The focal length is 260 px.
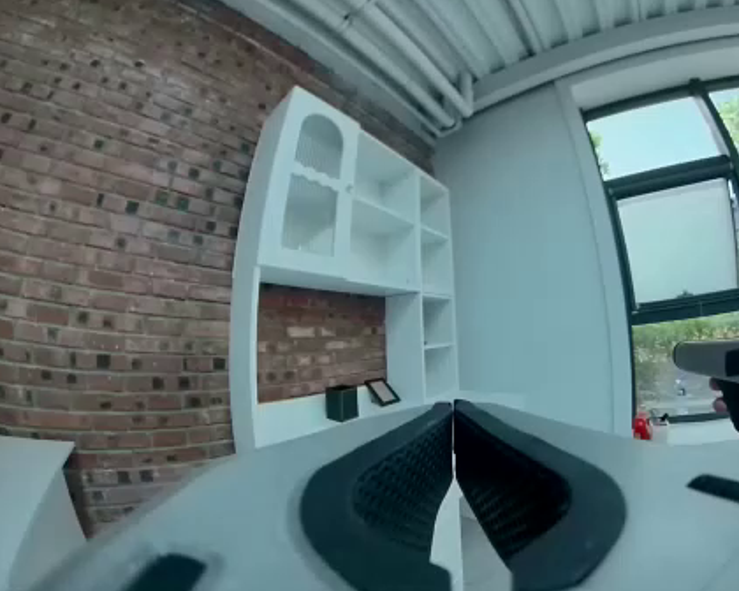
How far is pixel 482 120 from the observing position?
1569 mm

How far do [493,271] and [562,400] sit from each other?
816 millimetres

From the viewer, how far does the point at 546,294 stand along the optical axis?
1.197 m

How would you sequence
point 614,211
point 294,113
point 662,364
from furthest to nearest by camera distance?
point 614,211 > point 662,364 > point 294,113

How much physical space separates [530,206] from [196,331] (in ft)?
5.529

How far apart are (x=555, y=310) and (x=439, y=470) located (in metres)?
1.407

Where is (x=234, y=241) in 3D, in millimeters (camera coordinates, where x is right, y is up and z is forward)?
(-505, 189, 973)

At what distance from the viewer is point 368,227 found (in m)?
1.255

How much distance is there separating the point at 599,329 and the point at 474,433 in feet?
4.601

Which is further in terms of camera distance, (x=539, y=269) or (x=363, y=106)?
(x=363, y=106)

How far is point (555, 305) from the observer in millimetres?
1159

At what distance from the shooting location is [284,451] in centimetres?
8.2

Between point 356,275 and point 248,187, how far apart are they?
505 millimetres

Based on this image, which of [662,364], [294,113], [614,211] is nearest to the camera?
[294,113]

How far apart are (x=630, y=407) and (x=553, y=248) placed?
3.048ft

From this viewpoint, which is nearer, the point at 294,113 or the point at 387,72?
the point at 294,113

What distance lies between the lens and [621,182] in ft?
3.503

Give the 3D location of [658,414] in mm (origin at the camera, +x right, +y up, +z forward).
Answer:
(1535, -738, 869)

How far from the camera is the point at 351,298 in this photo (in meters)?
1.301

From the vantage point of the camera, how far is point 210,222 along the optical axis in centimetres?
91.3

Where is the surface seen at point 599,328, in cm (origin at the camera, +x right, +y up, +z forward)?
(110.1, -18.9, 98.9)

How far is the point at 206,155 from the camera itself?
89.4 cm

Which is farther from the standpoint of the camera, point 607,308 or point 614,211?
point 614,211
